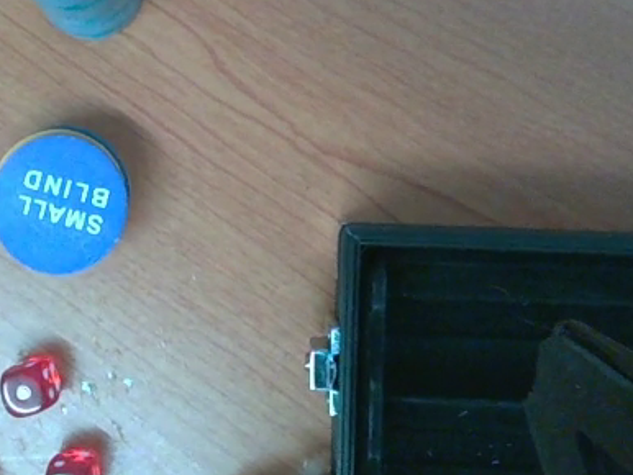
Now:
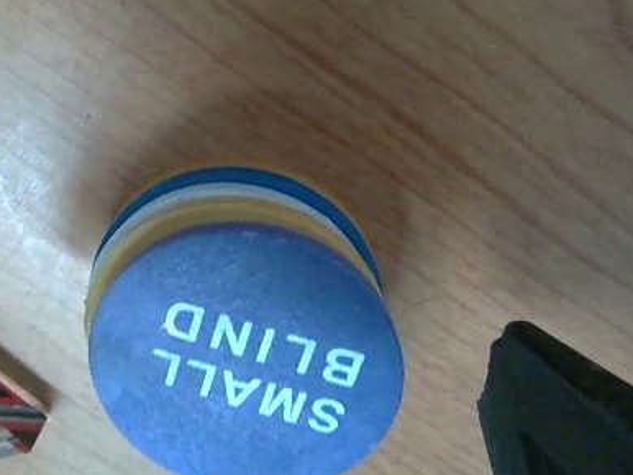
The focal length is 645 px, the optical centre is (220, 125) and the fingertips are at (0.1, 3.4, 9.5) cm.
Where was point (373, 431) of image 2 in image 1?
[116, 231]
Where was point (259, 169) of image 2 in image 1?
[74, 129]
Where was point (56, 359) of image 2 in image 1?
out of view
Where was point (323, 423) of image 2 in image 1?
[93, 229]
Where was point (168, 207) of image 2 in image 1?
[30, 138]
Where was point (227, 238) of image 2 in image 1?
[50, 139]
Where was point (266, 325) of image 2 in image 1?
[67, 178]
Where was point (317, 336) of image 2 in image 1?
[89, 182]
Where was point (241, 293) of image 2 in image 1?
[56, 164]
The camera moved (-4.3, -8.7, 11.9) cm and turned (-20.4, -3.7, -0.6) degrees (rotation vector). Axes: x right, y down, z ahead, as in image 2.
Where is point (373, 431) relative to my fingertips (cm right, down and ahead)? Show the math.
Same point in image 1: (116, 231)
Lens distortion: small
Without the rotation = (116, 231) rotated by (20.4, 3.7, 0.6) degrees = (158, -2)
Disparity in y = -2 - 431 = -433 px
Pixels from centre = -2 - 125 = -127 px
Depth = (focal length * move down - pixels from centre * move ahead) / disparity = (645 * (-8.7) - (-127) * 11.9) / (-433) = (-5611.5 - (-1511.3)) / (-433) = -4100.2 / (-433) = 9.5 cm
Right of the camera = (x - centre x) * depth / focal length = (373 - 220) * 9.5 / 645 = 2.3 cm
Down from the camera = (y - centre y) * depth / focal length = (431 - 125) * 9.5 / 645 = 4.5 cm
Offset = (right, down, depth) - fingertips = (2.3, 4.5, 9.5) - (0.1, 3.4, 9.5) = (2.2, 1.1, 0.0) cm
Between the fingers? maybe
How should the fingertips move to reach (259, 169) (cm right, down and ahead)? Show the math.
Same point in image 1: (74, 129)
Lens distortion: small
Without the rotation = (74, 129) rotated by (20.4, 3.7, 0.6) degrees = (111, -110)
Disparity in y = -110 - 169 = -279 px
Pixels from centre = -110 - 125 = -235 px
Depth = (focal length * move down - pixels from centre * move ahead) / disparity = (645 * (-8.7) - (-235) * 11.9) / (-279) = (-5611.5 - (-2796.5)) / (-279) = -2815 / (-279) = 10.1 cm
Right of the camera = (x - centre x) * depth / focal length = (259 - 220) * 10.1 / 645 = 0.6 cm
Down from the camera = (y - centre y) * depth / focal length = (169 - 125) * 10.1 / 645 = 0.7 cm
Offset = (right, down, depth) - fingertips = (0.6, 0.7, 10.1) - (0.1, 3.4, 9.5) = (0.5, -2.7, 0.6) cm
Between the fingers? no
